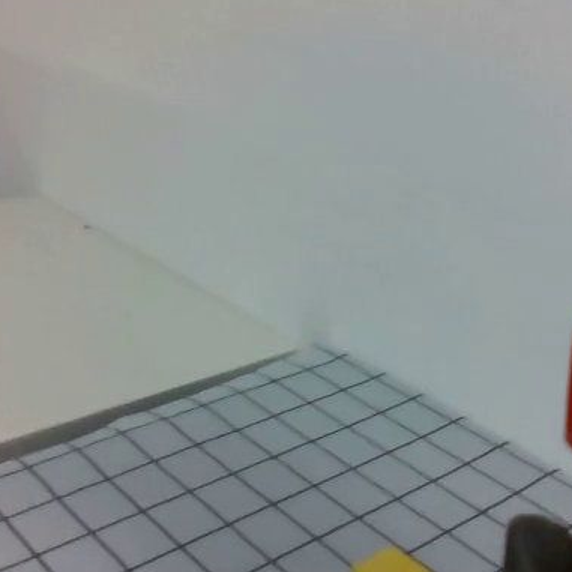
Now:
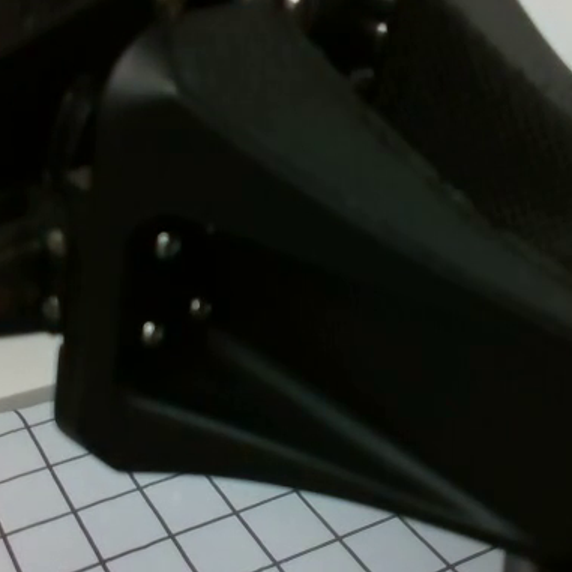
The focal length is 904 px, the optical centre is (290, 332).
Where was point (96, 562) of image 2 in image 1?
out of view
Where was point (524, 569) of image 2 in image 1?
on the gripper
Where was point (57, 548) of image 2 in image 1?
out of view
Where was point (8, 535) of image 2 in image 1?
out of view
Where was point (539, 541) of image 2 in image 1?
on the gripper
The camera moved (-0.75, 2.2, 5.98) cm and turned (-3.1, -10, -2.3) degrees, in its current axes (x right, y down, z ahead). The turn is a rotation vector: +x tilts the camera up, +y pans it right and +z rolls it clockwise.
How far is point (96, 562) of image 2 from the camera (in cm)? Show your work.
Same point in image 1: out of view, so can't triangulate
Depth ≈ 48.1 cm
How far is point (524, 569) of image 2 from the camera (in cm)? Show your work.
Same point in image 1: it moves with the camera, so can't triangulate
Depth ≈ 9.8 cm
